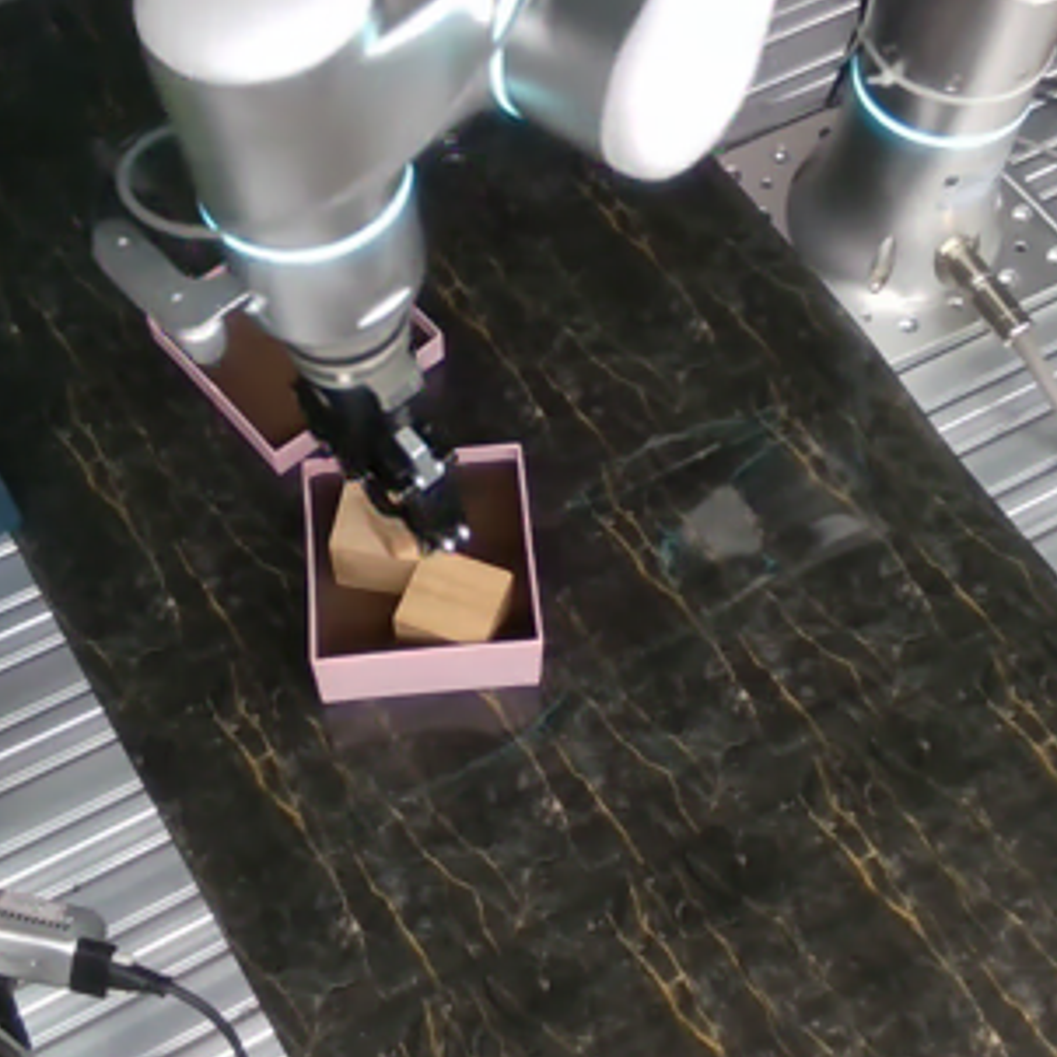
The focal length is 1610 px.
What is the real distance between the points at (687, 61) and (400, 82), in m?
0.120
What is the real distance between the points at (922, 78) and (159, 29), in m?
0.586
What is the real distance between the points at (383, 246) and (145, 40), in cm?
15.5
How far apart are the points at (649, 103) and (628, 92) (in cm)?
1.0
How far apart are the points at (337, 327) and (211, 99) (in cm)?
15.7
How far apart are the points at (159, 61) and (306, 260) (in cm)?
12.8
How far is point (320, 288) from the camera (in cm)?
75.1
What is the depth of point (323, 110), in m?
0.657
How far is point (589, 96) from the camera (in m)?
0.671
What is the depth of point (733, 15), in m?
0.662
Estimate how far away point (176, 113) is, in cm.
67.0
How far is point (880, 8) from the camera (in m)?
1.043
